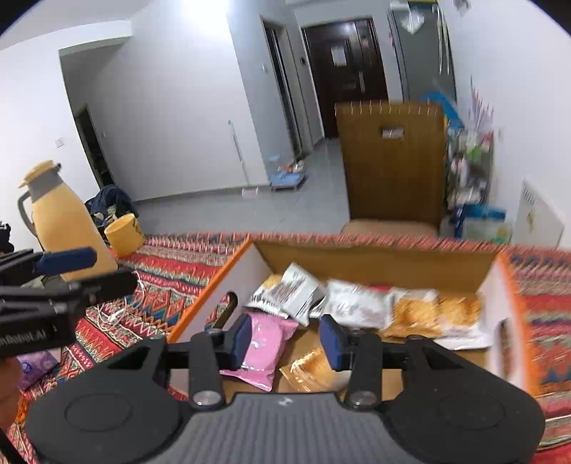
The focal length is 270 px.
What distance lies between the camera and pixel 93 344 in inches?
13.68

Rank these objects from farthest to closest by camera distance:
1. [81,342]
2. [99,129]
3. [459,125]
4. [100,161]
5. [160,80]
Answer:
[100,161] → [99,129] → [160,80] → [459,125] → [81,342]

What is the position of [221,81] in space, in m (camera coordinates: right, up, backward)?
(-0.644, 1.742, -2.146)

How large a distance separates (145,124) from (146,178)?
0.847m

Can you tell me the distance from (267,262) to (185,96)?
2852 mm

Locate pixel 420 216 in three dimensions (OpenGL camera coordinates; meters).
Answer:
(0.496, 0.156, -0.895)

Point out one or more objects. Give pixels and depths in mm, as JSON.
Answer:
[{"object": "cardboard box", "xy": [375, 257], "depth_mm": 310}, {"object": "patterned tablecloth", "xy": [161, 282], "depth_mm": 456}]

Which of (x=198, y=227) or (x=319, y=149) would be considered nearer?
(x=198, y=227)

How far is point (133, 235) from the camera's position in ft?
1.945

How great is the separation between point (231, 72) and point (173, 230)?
1692 millimetres

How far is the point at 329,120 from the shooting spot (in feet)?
13.355

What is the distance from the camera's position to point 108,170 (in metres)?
3.602

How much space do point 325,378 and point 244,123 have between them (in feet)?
8.651

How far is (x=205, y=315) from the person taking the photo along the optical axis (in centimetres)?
28.4

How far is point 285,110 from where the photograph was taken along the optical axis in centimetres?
301.8

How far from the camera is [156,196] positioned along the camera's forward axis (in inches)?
136.81

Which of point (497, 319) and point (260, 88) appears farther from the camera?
point (260, 88)

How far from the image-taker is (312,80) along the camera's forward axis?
3.711m
